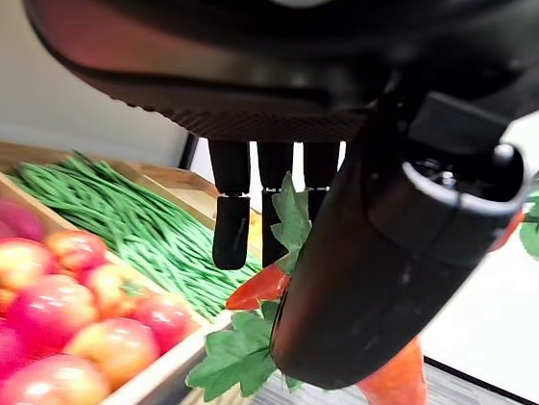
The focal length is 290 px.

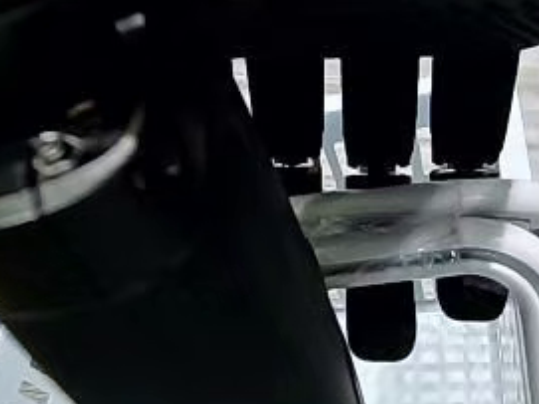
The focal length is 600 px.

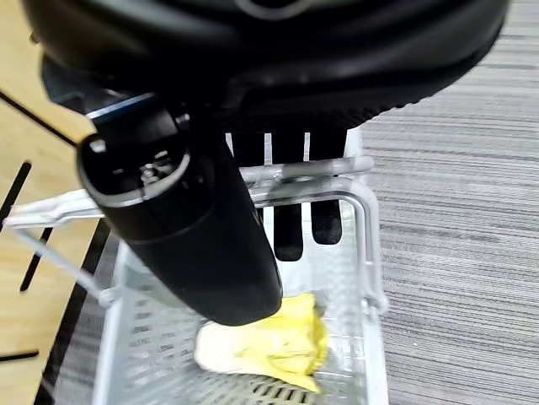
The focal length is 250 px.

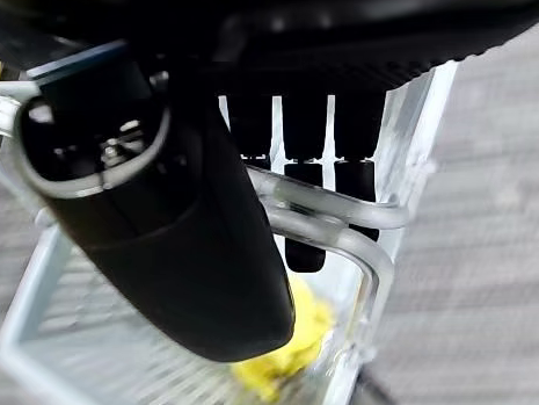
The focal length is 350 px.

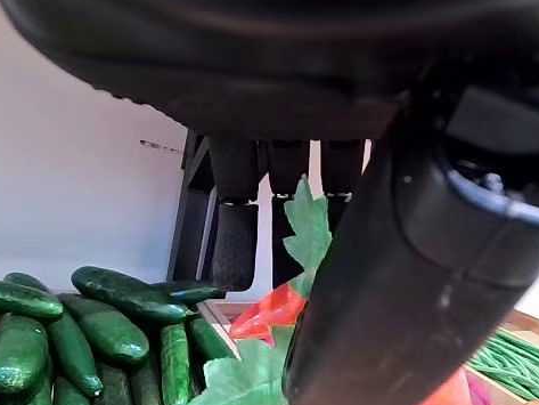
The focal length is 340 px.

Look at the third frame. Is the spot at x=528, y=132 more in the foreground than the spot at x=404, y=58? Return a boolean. false
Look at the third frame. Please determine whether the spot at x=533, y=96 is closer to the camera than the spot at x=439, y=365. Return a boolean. false
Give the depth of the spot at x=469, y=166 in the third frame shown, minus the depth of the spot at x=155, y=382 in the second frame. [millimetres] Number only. 520
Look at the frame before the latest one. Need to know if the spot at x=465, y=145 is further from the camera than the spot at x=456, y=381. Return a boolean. true
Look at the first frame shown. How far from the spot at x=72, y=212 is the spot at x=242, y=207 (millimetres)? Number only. 441
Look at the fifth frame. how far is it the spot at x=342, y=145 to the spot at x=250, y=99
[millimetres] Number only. 79
